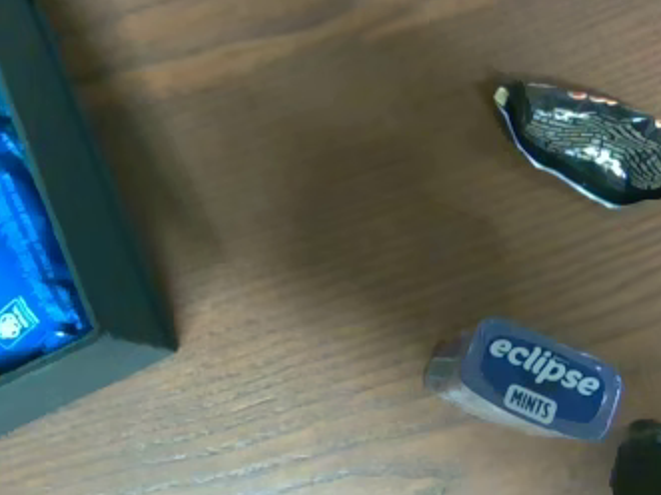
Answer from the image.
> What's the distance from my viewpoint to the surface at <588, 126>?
about 9.7 in
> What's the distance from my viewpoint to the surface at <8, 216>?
about 7.5 in
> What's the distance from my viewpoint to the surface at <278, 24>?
about 11.1 in
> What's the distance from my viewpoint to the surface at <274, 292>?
about 10.1 in
